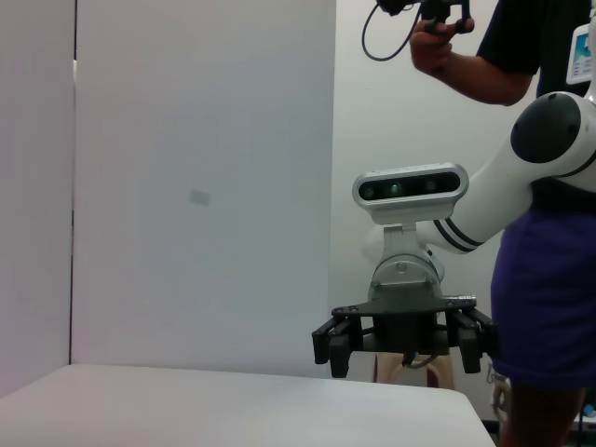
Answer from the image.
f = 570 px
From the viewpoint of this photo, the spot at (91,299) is 0.87 meters away.
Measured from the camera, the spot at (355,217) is 2.25 meters away.
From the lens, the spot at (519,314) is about 1.13 meters away.
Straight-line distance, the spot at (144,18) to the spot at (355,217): 1.50 meters.
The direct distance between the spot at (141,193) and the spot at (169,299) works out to 0.17 meters.
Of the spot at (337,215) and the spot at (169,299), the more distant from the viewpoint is the spot at (337,215).
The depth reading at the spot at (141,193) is 0.87 meters.
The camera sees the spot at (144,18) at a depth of 0.85 meters.
